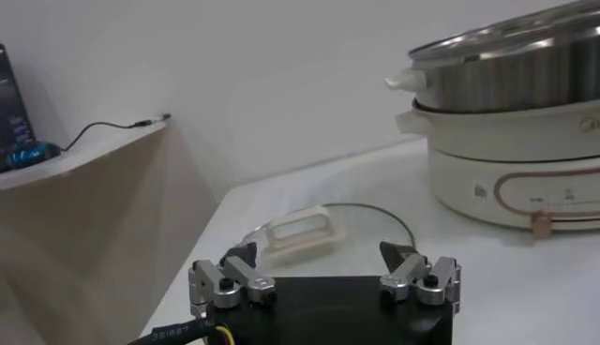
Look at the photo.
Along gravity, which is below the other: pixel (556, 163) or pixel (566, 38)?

Pixel (556, 163).

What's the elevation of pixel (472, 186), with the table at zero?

55 mm.

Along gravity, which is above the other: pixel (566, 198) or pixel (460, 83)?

Pixel (460, 83).

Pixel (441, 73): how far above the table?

192 mm.

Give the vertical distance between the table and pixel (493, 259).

0 mm.

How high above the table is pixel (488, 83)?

177 mm.

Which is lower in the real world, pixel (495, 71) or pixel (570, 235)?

Pixel (570, 235).

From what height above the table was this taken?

242 mm.

